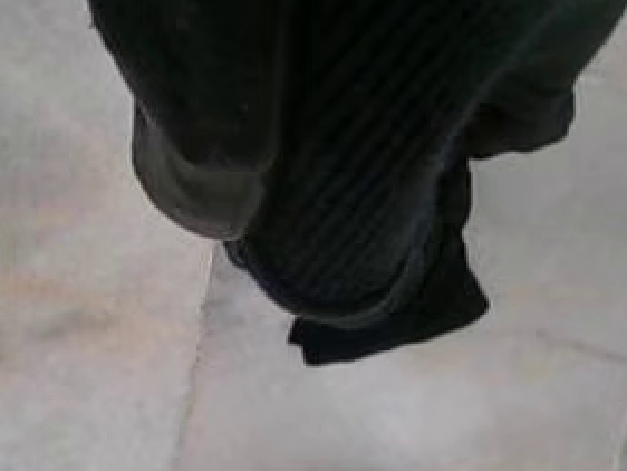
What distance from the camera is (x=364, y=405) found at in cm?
66.3

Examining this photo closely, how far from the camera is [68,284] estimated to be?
67.1 centimetres

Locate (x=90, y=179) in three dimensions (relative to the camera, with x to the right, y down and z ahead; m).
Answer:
(-0.167, -0.042, 0.662)

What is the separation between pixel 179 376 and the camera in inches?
26.46

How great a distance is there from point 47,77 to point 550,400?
0.437 meters

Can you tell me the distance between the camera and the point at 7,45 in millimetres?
656

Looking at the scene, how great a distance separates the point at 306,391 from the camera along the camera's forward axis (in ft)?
2.184

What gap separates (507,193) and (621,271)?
9.7 centimetres

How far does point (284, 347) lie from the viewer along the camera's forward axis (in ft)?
2.179

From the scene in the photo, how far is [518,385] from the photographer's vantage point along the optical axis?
654 mm

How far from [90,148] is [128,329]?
0.454 feet

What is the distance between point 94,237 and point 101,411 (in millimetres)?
136

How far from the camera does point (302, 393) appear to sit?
2.186 feet

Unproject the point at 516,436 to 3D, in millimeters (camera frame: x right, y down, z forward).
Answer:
(148, 147, 658)

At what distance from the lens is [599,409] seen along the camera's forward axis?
652mm

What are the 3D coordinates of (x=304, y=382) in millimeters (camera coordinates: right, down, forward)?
(-7, 110, 665)
